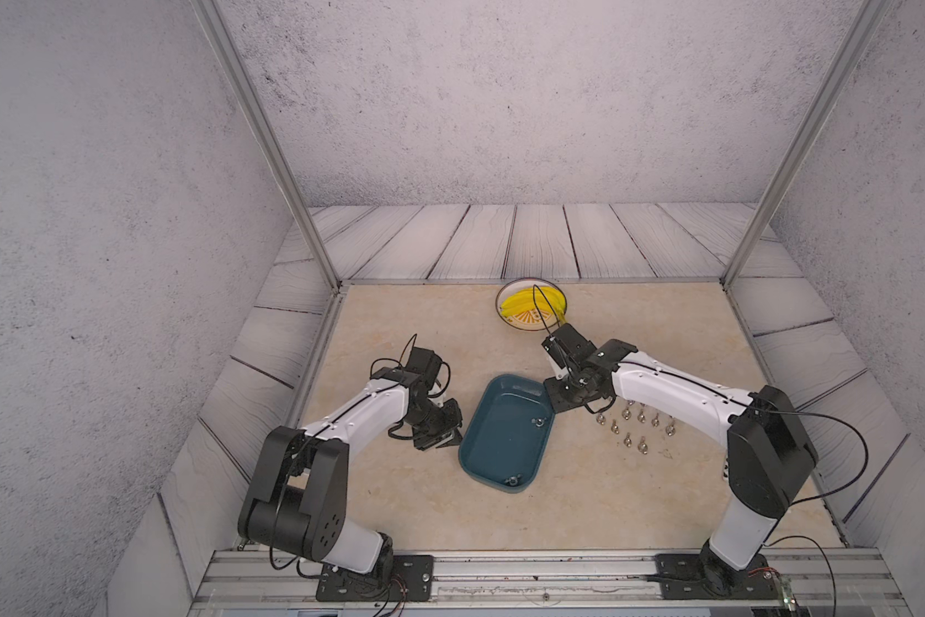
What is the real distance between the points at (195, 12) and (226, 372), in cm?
64.4
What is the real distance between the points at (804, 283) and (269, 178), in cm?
125.5
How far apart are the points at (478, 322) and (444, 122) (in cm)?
49.9
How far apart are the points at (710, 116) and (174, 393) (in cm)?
115.3
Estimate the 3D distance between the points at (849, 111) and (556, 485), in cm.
94.8
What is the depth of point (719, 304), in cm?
118.5
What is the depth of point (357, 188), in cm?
104.5
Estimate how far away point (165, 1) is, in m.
0.67
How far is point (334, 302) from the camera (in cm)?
124.0
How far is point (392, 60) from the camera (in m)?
0.83
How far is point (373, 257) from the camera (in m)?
1.21
